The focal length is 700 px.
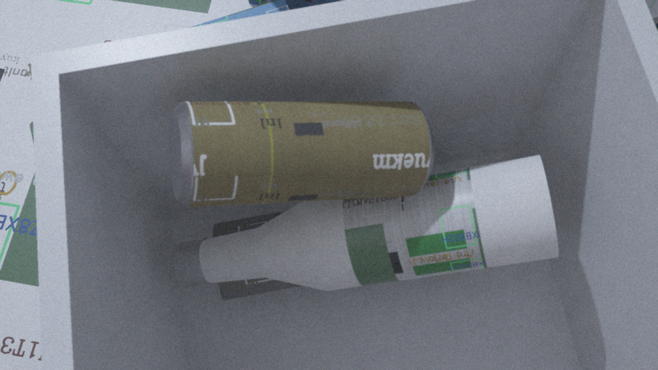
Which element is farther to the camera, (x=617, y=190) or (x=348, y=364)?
(x=348, y=364)

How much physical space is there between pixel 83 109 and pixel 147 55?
2.16 inches

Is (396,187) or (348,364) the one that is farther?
(348,364)

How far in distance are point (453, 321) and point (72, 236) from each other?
28.9 cm

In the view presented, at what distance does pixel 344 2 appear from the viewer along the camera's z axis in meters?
0.349

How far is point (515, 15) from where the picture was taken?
14.41 inches

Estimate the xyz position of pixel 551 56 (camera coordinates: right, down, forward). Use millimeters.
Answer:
(132, -76, 417)

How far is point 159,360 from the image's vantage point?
1.418ft

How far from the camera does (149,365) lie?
16.02 inches

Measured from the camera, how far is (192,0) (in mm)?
616

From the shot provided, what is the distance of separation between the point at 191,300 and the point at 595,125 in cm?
30.4

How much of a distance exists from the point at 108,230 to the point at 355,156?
138mm

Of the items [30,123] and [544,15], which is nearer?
[544,15]

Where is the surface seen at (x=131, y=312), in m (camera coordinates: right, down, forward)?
(-0.110, 0.071, 0.391)

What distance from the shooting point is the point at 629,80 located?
1.135ft

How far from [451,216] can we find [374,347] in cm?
15.3

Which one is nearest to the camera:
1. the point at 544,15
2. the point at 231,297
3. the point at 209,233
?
the point at 544,15

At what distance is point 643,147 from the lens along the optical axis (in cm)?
34.4

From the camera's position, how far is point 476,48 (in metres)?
0.392

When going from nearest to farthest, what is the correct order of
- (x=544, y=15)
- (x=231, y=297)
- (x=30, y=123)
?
(x=544, y=15) → (x=231, y=297) → (x=30, y=123)

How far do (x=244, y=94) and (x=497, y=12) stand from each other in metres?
0.142

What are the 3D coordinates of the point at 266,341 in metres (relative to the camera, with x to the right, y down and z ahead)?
(-0.045, 0.113, 0.507)

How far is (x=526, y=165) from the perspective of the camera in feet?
1.292
